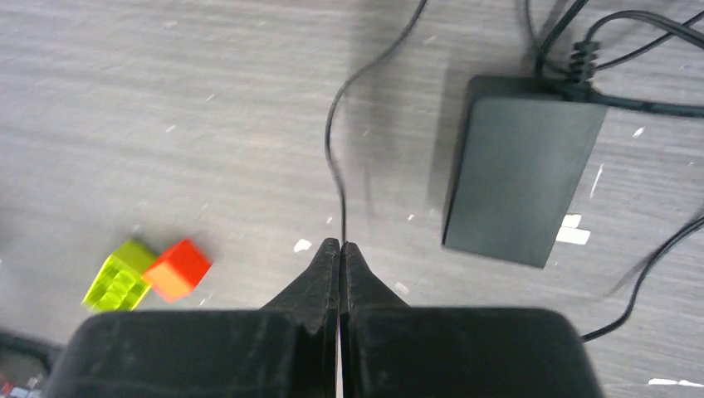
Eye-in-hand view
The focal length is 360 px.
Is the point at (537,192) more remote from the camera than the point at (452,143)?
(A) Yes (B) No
(B)
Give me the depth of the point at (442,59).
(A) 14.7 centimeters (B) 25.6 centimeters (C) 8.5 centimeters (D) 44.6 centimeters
(A)
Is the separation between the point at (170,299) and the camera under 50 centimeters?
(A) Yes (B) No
(A)
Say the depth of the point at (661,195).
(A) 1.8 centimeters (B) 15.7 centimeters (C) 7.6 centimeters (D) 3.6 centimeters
(B)
